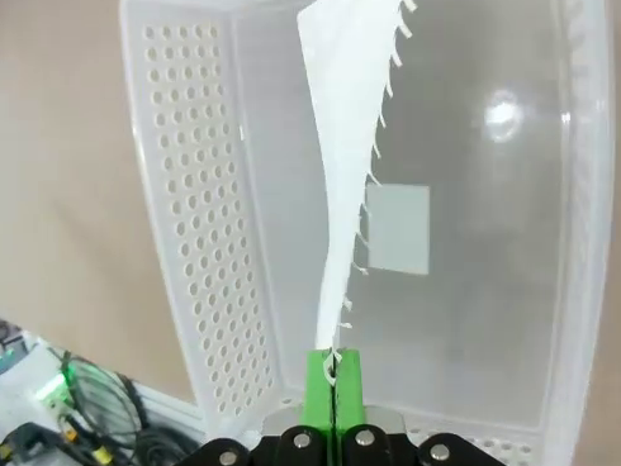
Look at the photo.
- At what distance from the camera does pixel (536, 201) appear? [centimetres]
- roughly 20.3 cm
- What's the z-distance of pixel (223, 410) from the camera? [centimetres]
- roughly 27.6 cm
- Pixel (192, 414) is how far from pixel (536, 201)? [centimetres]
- roughly 61.6 cm
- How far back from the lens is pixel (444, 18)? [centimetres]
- roughly 19.7 cm
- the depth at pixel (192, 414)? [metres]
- roughly 0.658 m
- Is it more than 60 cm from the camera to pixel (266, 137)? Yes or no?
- no
